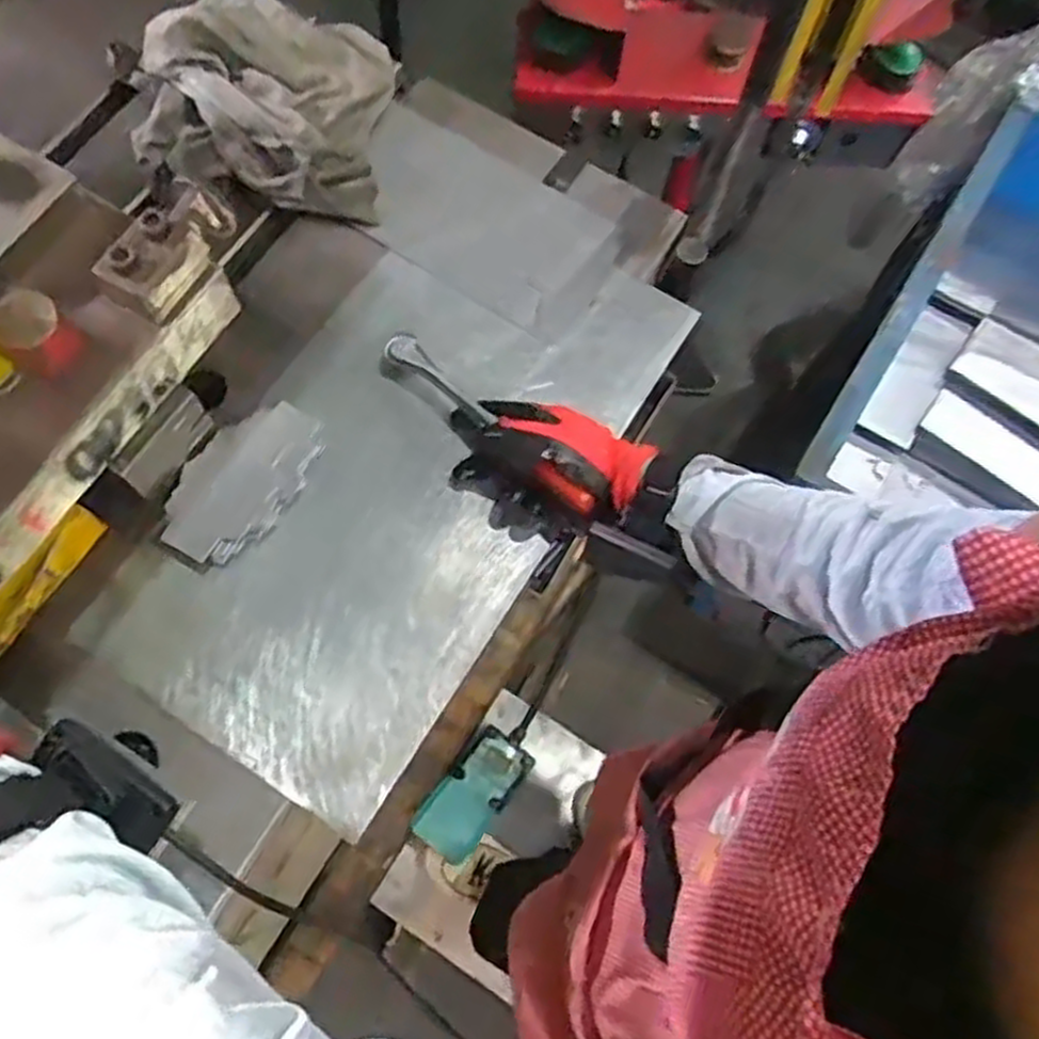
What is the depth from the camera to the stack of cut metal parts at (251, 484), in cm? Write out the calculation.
Opposite edges: (298, 409), (180, 556)
True size across the line of sight ≈ 14.3 cm
Apparent size = √((298 − 180)² + (556 − 409)²) = 189 px
Focal length ≈ 830 px
Depth = focal length × true size / apparent size = 830 × 14.3 / 189 = 62.8 cm
